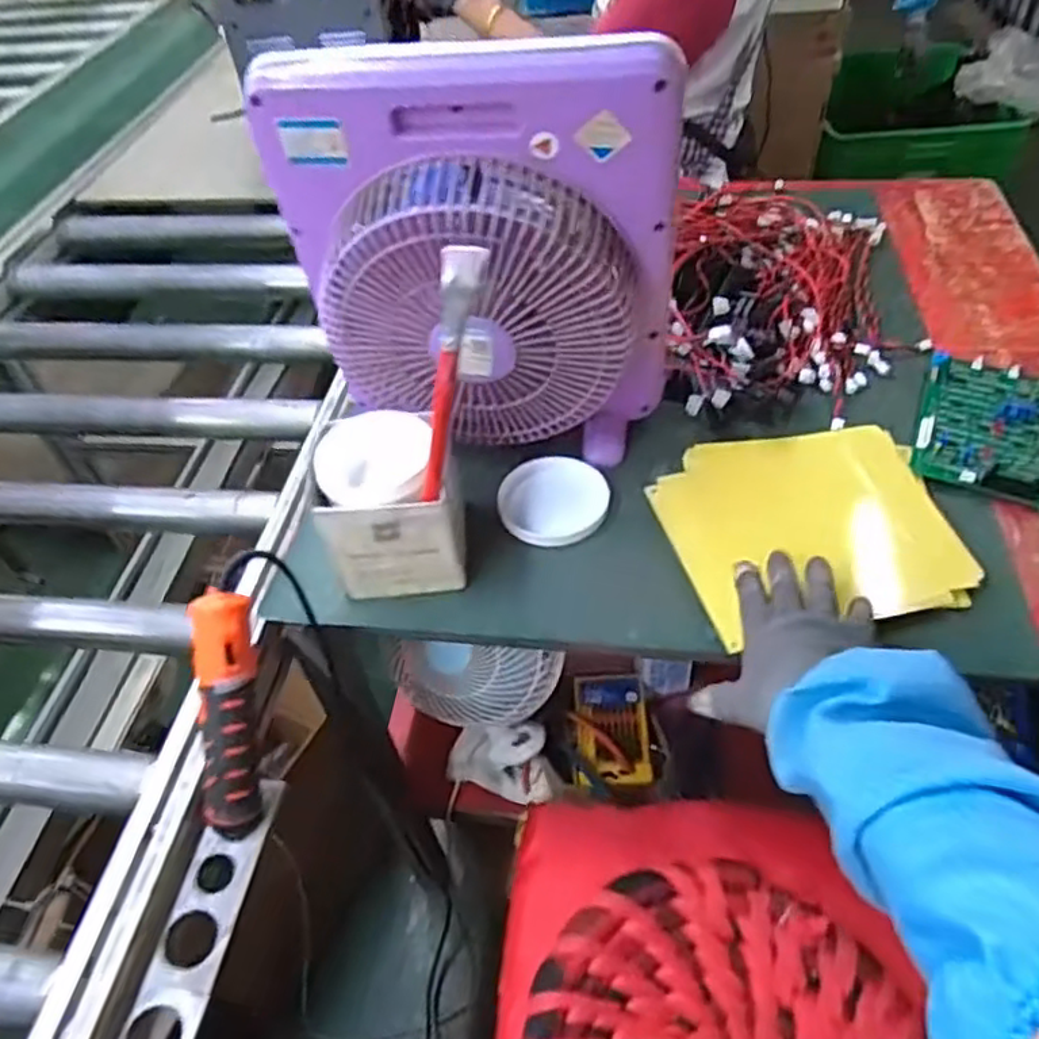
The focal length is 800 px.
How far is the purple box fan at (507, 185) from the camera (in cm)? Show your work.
Edge pixels: (247, 122), (682, 122)
Real span across the view ~ 36.4 cm
Span in the image = 682 - 247 = 435 px
Depth = focal length * real span / span in the image = 800 * 36.4 / 435 = 66.9 cm
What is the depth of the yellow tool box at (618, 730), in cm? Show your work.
Edge pixels: (607, 675), (619, 787)
Real span across the view ~ 13.9 cm
Span in the image = sqrt((619 - 607)**2 + (787 - 675)**2) = 113 px
Depth = focal length * real span / span in the image = 800 * 13.9 / 113 = 98.4 cm
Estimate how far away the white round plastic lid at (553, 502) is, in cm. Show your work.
Edge pixels: (496, 501), (610, 501)
Real span across the view ~ 10.6 cm
Span in the image = 610 - 496 = 114 px
Depth = focal length * real span / span in the image = 800 * 10.6 / 114 = 74.4 cm
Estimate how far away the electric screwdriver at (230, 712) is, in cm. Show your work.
Edge pixels: (219, 589), (236, 839)
Real span across the view ~ 18.7 cm
Span in the image = sqrt((236 - 219)**2 + (839 - 589)**2) = 251 px
Depth = focal length * real span / span in the image = 800 * 18.7 / 251 = 59.6 cm
